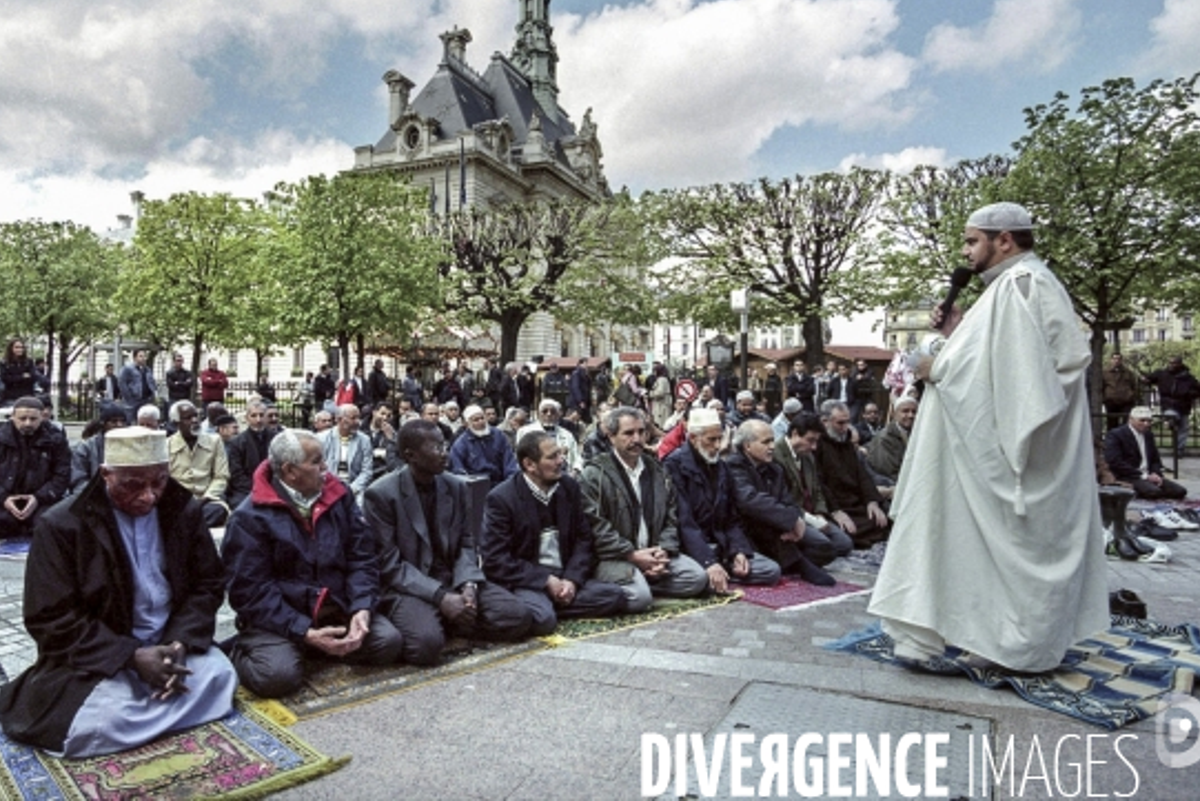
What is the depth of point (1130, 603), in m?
5.06
